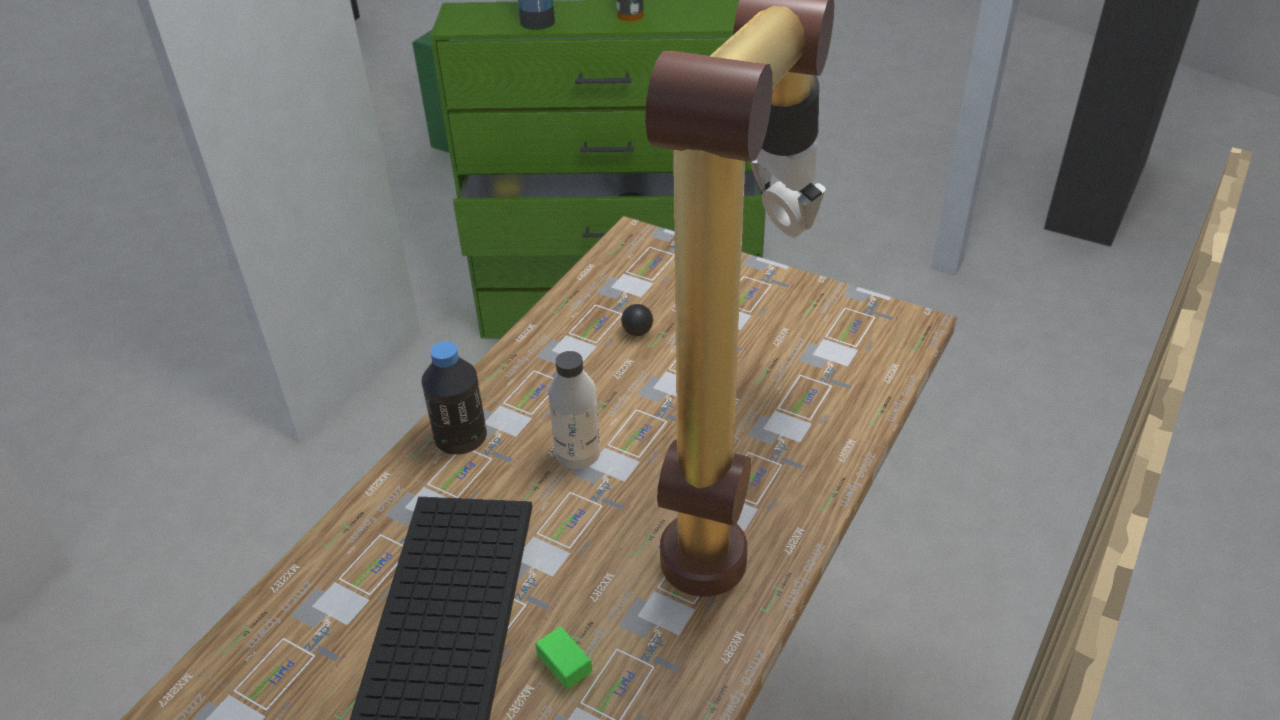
Prompt: What is the depth value of the spot at pixel (589, 228)? Round it. Don't use digits.
Response: eight feet

Prompt: Is the bottle at pixel (453, 401) less than 5 feet from the camera?
Response: yes

Prompt: For this image, determine the depth of the spot at pixel (436, 410). Round it. Don't use digits.
Response: four feet

Prompt: Estimate how far from the lens the spot at pixel (448, 470) is. Round it. Don't use digits.
Response: four feet

Prompt: Find the depth of the ball at pixel (637, 319). Round it. Don't use digits.
Response: five feet

